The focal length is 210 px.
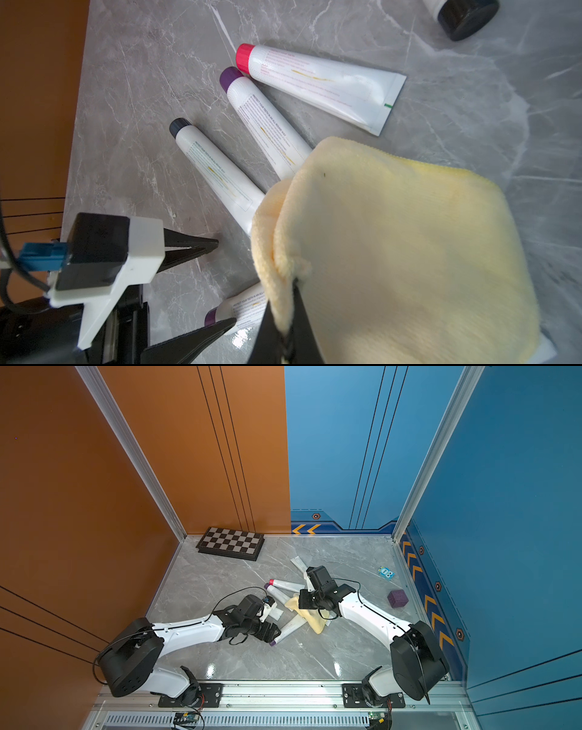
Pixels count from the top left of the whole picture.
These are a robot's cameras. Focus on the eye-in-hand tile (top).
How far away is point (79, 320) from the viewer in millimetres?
153

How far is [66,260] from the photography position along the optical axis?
0.110 m

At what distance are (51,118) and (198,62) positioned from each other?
1.457 feet

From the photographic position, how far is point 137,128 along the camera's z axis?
35.0 cm

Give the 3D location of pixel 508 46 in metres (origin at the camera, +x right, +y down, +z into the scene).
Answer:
(0.152, -0.088, 0.148)

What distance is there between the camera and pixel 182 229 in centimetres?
29.4

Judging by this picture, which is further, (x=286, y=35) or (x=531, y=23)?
(x=286, y=35)

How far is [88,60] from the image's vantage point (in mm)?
445

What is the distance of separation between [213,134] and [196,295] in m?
0.201

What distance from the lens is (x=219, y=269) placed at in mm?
262

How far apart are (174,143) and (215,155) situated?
4.22 inches

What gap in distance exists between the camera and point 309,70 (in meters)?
0.190

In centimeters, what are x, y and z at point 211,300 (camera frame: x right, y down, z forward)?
(-10.3, 14.2, 26.7)

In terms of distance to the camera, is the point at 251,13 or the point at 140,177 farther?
the point at 140,177

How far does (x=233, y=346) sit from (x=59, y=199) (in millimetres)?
583

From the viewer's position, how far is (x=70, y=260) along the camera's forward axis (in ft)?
0.359

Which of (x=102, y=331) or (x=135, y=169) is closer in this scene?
(x=102, y=331)
